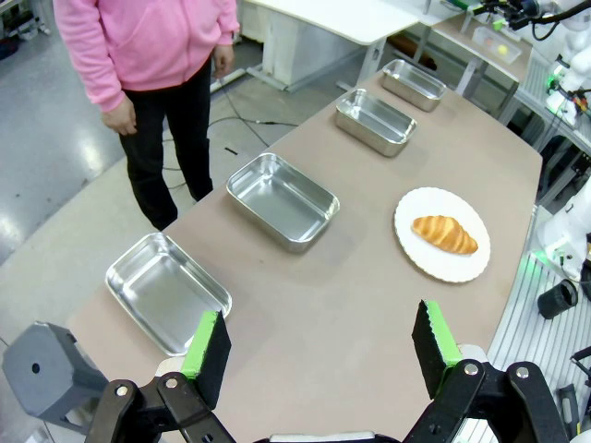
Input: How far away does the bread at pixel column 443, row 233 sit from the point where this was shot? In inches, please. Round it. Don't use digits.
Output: twenty-four inches
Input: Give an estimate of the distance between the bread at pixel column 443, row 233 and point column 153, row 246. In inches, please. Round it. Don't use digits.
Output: twenty-one inches
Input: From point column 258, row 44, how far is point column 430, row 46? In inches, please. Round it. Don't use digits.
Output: seventy-six inches
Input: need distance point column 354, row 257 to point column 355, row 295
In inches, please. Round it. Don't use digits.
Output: three inches
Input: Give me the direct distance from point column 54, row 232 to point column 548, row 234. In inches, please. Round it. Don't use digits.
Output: eighty-five inches
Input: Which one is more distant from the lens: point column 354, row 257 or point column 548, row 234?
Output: point column 548, row 234
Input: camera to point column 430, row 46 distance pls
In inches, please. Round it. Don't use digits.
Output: one hundred twenty-two inches
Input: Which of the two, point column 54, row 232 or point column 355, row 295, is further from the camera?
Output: point column 54, row 232
